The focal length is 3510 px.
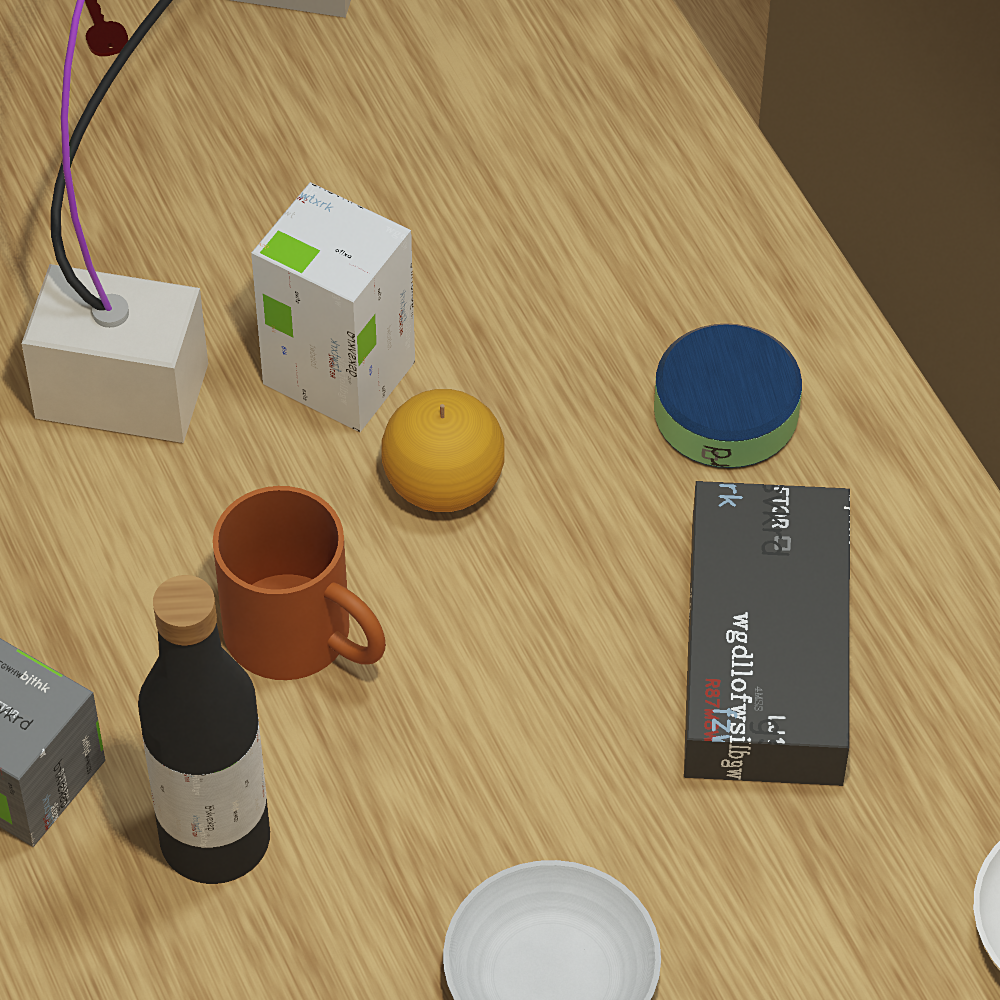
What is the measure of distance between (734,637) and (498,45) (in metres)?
0.492

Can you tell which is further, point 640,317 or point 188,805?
point 640,317

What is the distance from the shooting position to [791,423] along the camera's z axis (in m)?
2.028

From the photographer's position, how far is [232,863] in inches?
73.41

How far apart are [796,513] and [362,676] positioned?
0.260 meters

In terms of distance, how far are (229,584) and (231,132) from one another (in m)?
0.399

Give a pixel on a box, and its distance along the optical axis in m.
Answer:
[335,306], 1.961 m

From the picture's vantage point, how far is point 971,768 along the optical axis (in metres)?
1.920

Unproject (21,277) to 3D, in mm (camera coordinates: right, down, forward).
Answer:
(-289, -134, 2116)

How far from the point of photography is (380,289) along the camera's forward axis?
6.483 ft

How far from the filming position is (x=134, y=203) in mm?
2149

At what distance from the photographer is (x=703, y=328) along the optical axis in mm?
2050

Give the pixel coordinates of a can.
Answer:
(727, 395)

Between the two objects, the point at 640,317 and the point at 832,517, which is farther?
the point at 640,317

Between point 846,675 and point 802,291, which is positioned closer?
point 846,675

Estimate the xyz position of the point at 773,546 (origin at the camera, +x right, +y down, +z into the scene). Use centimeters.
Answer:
(15.2, 2.6, 195.4)

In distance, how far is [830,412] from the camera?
205.8cm

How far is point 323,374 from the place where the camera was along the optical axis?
6.636ft

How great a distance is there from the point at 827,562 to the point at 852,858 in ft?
0.556
